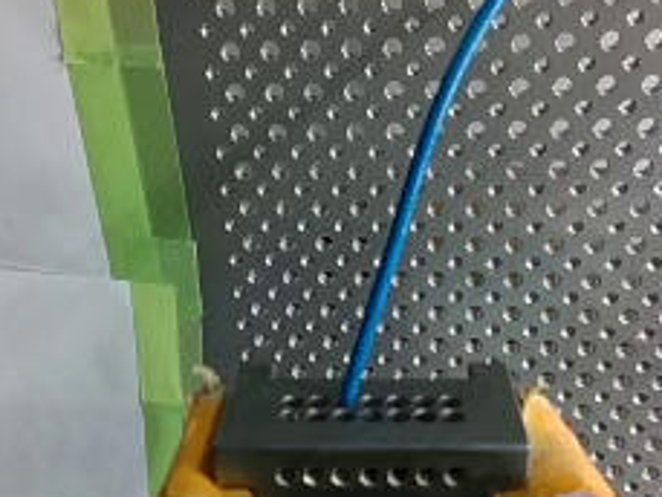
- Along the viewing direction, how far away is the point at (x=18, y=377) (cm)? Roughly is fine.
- It's 54 cm away.
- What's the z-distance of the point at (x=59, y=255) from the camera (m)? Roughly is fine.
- Maybe 0.50 m.
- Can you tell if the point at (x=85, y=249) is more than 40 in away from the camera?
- No.
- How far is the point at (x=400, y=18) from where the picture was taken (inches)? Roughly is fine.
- Around 16 in.
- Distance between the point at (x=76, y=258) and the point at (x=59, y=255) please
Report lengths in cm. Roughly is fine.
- Best guess: 1 cm.
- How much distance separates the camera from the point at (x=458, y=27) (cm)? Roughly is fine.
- Looks like 41 cm.
